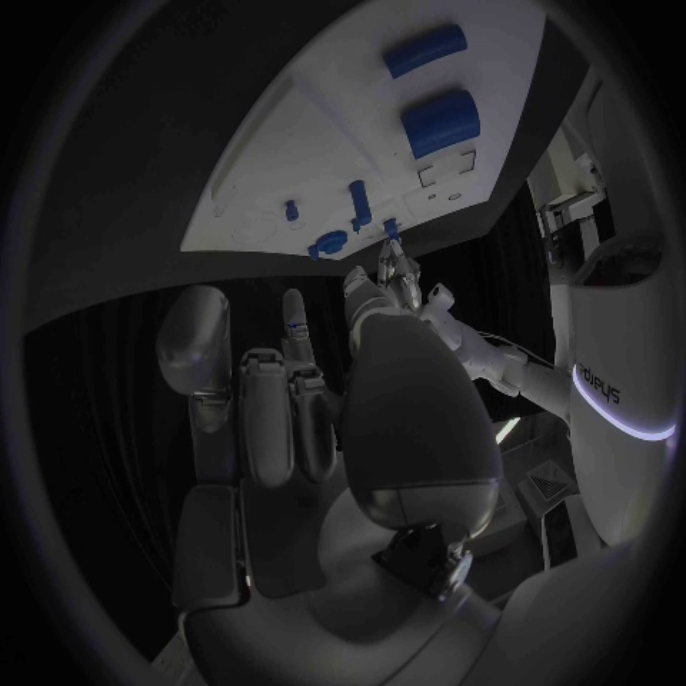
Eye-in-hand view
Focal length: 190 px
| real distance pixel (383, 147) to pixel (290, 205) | 10.5 cm |
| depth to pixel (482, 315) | 124.3 cm |
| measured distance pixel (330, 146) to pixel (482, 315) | 159.1 cm |
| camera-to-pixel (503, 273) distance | 106.8 cm |
